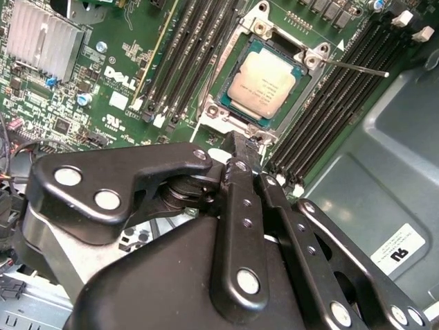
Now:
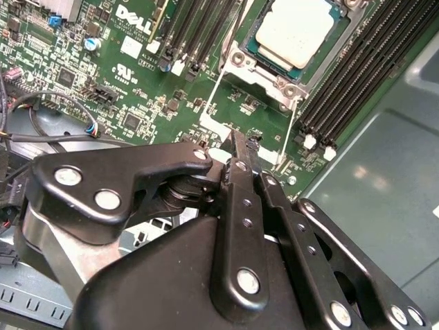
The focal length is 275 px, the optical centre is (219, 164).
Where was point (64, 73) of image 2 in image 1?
[60, 123]
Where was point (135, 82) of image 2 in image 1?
[123, 129]
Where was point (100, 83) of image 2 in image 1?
[92, 130]
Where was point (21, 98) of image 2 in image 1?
[22, 145]
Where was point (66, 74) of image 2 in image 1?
[62, 123]
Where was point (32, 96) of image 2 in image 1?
[32, 143]
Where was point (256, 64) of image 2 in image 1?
[229, 115]
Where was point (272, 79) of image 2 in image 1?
[244, 127]
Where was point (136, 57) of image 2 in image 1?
[123, 108]
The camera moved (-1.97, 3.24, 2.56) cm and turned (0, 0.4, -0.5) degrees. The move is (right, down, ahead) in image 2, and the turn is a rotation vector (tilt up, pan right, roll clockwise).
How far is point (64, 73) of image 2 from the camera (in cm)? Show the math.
Same point in image 1: (60, 123)
Lens distortion: small
With the camera's turn undone = (60, 123) rotated by (0, -0.4, 0.5) degrees = (58, 121)
Parallax in y = 121 − 73 = 48 px
Pixels from centre = 121 − 164 = -43 px
Depth = (focal length × move down − pixels from centre × move ahead) ÷ parallax = (275 × 3.24 − (-43) × 2.56) ÷ 48 = (891 − (-110.08)) ÷ 48 = 1001.08 ÷ 48 = 20.9 cm
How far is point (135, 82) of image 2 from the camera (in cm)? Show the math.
Same point in image 1: (123, 129)
Lens distortion: small
With the camera's turn undone = (123, 129) rotated by (0, -0.4, 0.5) degrees = (121, 128)
Parallax in y = 128 − 82 = 46 px
Pixels from centre = 128 − 164 = -36 px
Depth = (focal length × move down − pixels from centre × move ahead) ÷ parallax = (275 × 3.24 − (-36) × 2.56) ÷ 46 = (891 − (-92.16)) ÷ 46 = 983.16 ÷ 46 = 21.4 cm
